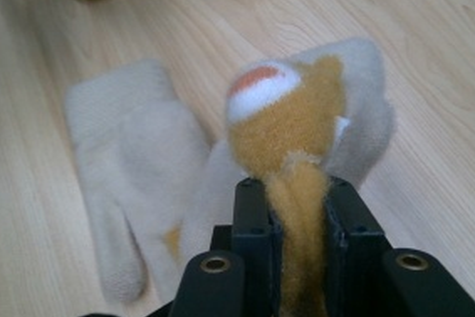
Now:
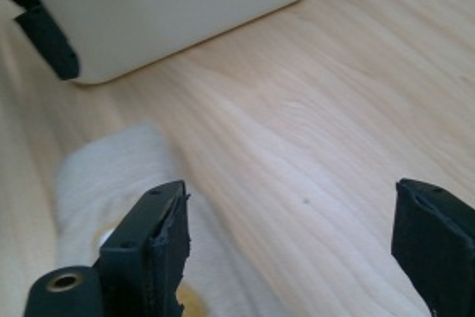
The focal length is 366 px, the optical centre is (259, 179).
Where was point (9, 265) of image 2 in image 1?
[20, 167]
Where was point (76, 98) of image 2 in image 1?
[75, 11]
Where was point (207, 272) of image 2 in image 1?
[191, 180]
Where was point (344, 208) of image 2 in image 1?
hidden
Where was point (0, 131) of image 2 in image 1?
[5, 42]
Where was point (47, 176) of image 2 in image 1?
[51, 88]
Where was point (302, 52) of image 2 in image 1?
out of view
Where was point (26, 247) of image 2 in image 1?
[34, 151]
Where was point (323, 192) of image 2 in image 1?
hidden
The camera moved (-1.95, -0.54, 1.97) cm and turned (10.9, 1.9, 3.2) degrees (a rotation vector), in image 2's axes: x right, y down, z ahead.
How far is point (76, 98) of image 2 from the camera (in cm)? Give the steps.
Same point in image 1: (75, 11)
Lens distortion: small
Corrected for the turn = (75, 11) rotated by (-10.9, -1.9, -3.2) degrees = (65, 97)
Parallax in x = 65 − 76 = -11 px
Pixels from centre = 65 − 259 = -194 px
Depth = (focal length × move right − pixels from centre × move ahead) ÷ parallax = (366 × (-1.95) − (-194) × 1.97) ÷ (-11) = (-713.7 − (-382.18)) ÷ (-11) = -331.52 ÷ (-11) = 30.1 cm
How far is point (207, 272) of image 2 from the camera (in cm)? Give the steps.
Same point in image 1: (191, 180)
Lens distortion: small
Corrected for the turn = (191, 180) rotated by (-10.9, -1.9, -3.2) degrees = (179, 255)
Parallax in x = 179 − 207 = -28 px
Pixels from centre = 179 − 259 = -80 px
Depth = (focal length × move right − pixels from centre × move ahead) ÷ parallax = (366 × (-1.95) − (-80) × 1.97) ÷ (-28) = (-713.7 − (-157.6)) ÷ (-28) = -556.1 ÷ (-28) = 19.9 cm
